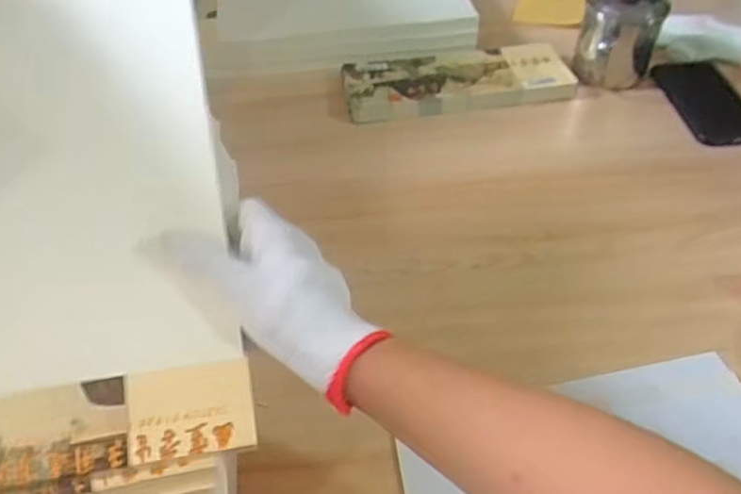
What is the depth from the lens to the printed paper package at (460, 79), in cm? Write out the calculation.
Edges: (345, 94), (570, 69)
True size parallel to the image plane ≈ 27.4 cm
Apparent size = sqrt((570 - 345)^2 + (94 - 69)^2) = 226 px
Focal length ≈ 630 px
Distance from the camera = focal length * true size / apparent size = 630 * 27.4 / 226 = 76.4 cm
